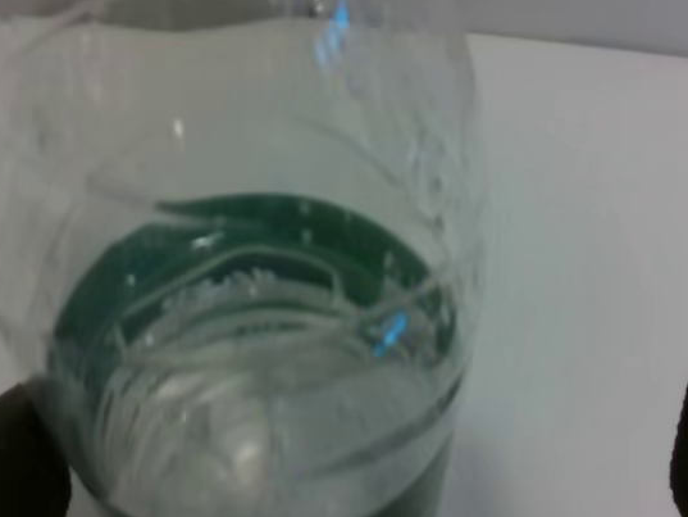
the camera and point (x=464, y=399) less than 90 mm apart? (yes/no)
no
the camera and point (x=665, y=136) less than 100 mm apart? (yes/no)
no
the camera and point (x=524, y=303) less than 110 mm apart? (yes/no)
no
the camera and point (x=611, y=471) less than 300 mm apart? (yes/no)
yes
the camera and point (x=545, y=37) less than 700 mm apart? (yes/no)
yes
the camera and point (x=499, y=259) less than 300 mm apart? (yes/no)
yes
